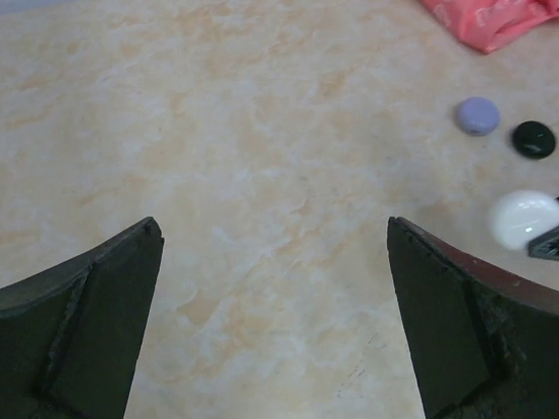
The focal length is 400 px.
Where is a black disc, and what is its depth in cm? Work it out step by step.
Position in the image: (534, 140)
Endpoints: (519, 125), (548, 155)
Apparent size = √((548 - 519)² + (155 - 125)²) = 42 px
Real size ≈ 4.6 cm
Depth = focal length · real size / apparent size = 400 · 4.6 / 42 = 43.8 cm
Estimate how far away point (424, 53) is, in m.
0.54
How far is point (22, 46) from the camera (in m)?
0.51
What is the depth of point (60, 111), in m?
0.47
